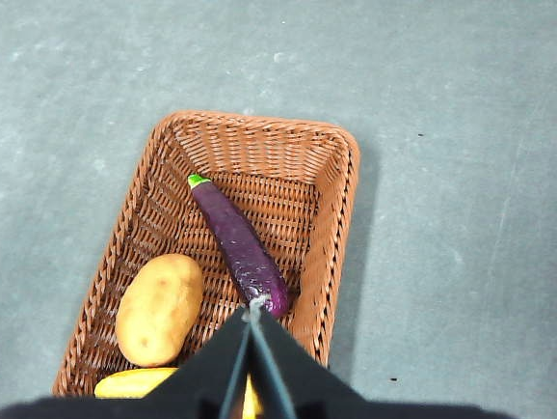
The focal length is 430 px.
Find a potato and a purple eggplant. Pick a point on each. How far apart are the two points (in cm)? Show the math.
Potato: pixel (162, 299), depth ≈ 33.2 cm
Purple eggplant: pixel (255, 274), depth ≈ 35.2 cm
Offset across the image ≈ 7.3 cm
Depth offset = 35.2 - 33.2 = 2.0 cm
Straight-line distance = √(offset across the image² + depth offset²) = √(7.3² + 2.0²) = 7.6 cm
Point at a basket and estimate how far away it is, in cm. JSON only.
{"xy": [288, 173], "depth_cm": 42.6}
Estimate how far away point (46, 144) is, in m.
0.49
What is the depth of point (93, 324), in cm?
34.4
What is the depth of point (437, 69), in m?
0.47
